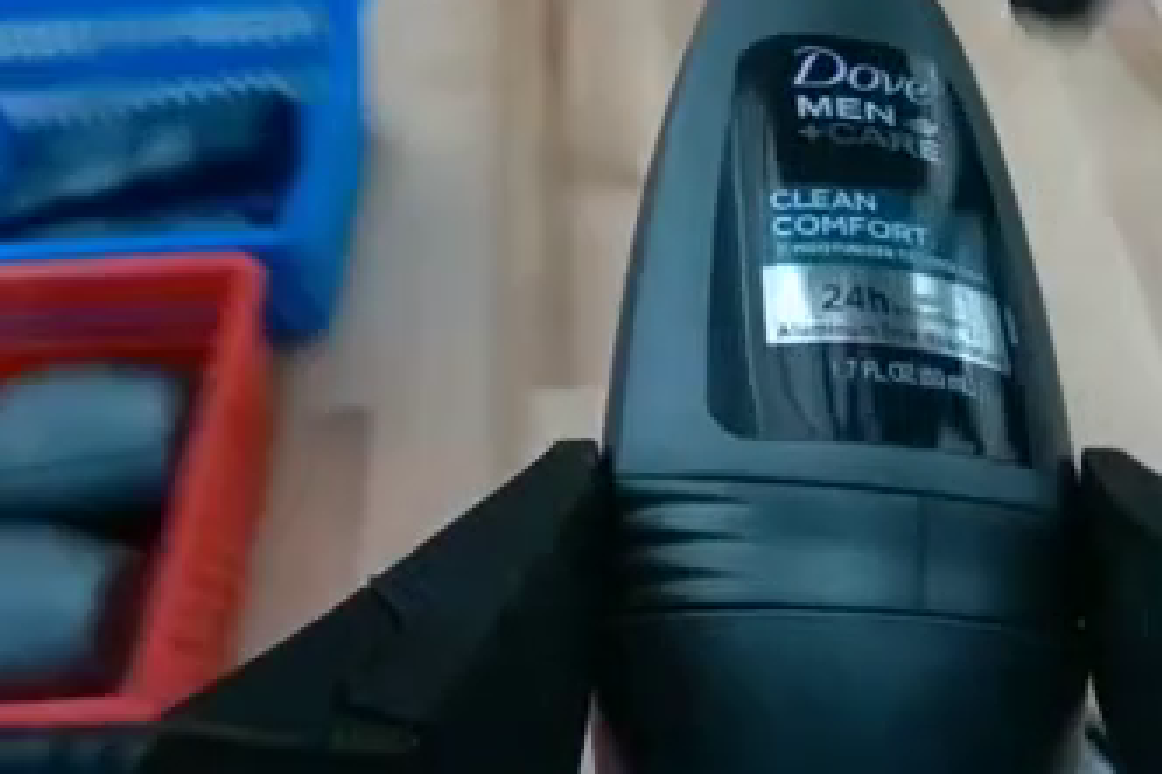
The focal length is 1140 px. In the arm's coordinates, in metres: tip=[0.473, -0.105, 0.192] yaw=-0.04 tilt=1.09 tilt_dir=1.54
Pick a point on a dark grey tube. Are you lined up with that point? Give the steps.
Dark grey tube: at (852, 323)
Going straight down, the gripper lands at: (834, 498)
Offset right in the image ≈ 0.002 m
Offset up in the image ≈ 0.005 m
Image right, in the arm's axes = (cos(yaw), sin(yaw)) = (cos(-0.04), sin(-0.04)) = (0.999, -0.040)
Image up, in the arm's axes = (-sin(yaw), cos(yaw)) = (0.040, 0.999)
Move = offset right × image right + offset up × image up = 0.002 × (0.999, -0.040) + 0.005 × (0.040, 0.999) = (0.002, 0.005) m
Goal = tip + move = (0.473, -0.105) + (0.002, 0.005) = (0.475, -0.100) m
Distance to move = √(0.002² + 0.005²) = 0.005 m
Lined up (within 0.02 m)? 0.005 < 0.02, so yes
